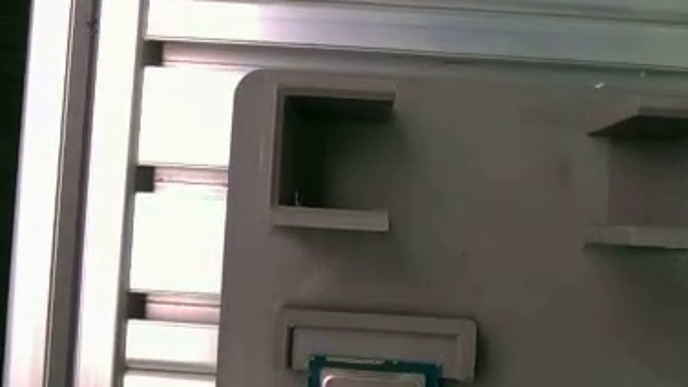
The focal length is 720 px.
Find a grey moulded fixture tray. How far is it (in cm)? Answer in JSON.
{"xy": [679, 161], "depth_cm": 21.1}
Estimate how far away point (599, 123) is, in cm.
21.1
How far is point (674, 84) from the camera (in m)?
0.228
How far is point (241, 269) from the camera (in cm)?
22.0
